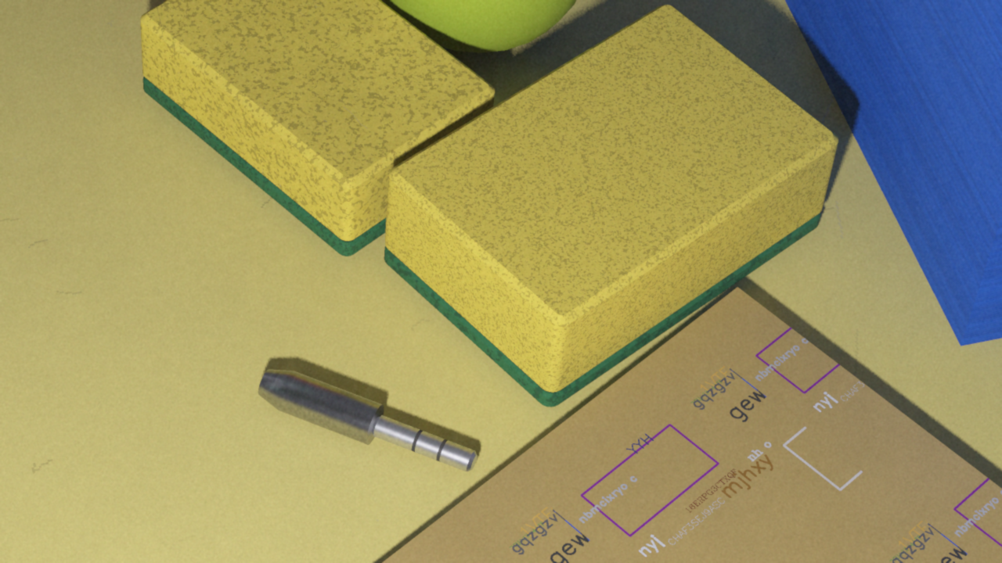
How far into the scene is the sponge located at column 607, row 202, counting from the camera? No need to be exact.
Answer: ~77 centimeters
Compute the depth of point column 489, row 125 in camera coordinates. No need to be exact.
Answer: ~79 centimeters
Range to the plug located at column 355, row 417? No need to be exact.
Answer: ~75 centimeters
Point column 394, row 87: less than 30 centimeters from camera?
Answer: Nope
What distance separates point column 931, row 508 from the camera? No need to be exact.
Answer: ~75 centimeters
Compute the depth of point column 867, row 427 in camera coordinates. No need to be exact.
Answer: ~76 centimeters
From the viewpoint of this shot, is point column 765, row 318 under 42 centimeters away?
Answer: Nope
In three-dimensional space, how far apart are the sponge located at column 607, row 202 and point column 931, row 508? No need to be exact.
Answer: ~13 centimeters
